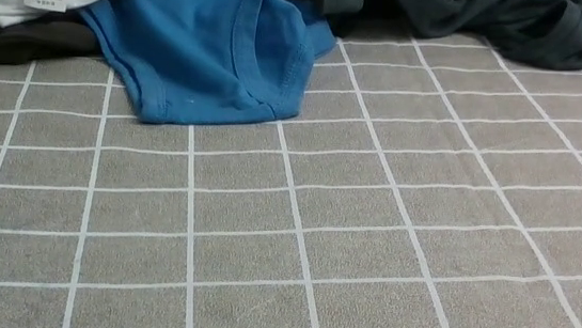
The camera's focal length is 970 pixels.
- depth to point (314, 64): 60.2 centimeters
- range to point (235, 299): 39.3 centimeters
- true distance point (60, 109) to point (314, 64): 16.3 centimeters
- point (25, 319) depth (from camera): 36.7 centimeters
- direct distance point (25, 319)–point (97, 76): 22.2 centimeters
- depth to point (60, 109): 52.2 centimeters
